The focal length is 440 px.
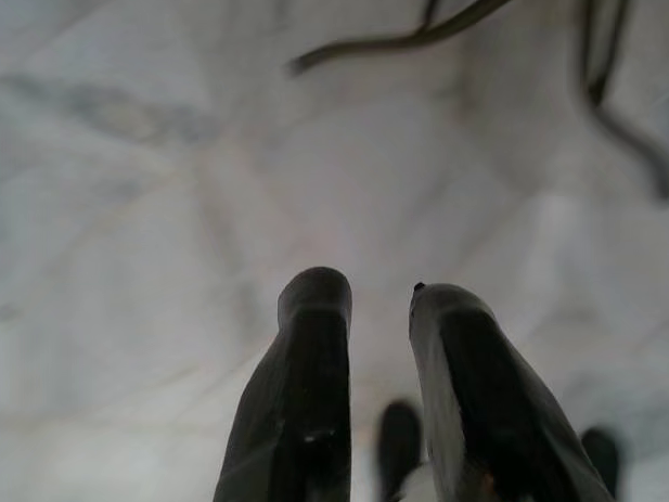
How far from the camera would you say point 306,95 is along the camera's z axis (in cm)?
74.7

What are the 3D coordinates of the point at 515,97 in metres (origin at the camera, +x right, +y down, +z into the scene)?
(0.316, -0.268, 0.757)

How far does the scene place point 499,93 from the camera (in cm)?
75.9

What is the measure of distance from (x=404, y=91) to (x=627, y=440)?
622mm

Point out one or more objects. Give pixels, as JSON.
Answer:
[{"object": "pale floor", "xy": [154, 206]}]

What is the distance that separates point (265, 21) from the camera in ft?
2.509

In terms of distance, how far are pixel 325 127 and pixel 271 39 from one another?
0.185m

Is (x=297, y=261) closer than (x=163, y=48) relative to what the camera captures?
Yes

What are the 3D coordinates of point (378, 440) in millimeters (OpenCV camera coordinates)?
(58, 248, 573)

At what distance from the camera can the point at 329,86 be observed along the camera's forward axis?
0.752 m

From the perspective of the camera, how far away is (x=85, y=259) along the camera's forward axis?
70.7cm

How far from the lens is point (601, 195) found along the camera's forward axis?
72.1 cm

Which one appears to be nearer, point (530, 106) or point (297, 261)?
point (297, 261)

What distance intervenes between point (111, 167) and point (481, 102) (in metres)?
0.636

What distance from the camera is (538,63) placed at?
76.3 centimetres

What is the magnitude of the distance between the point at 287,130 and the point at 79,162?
0.347 metres

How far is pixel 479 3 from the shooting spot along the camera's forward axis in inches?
18.66
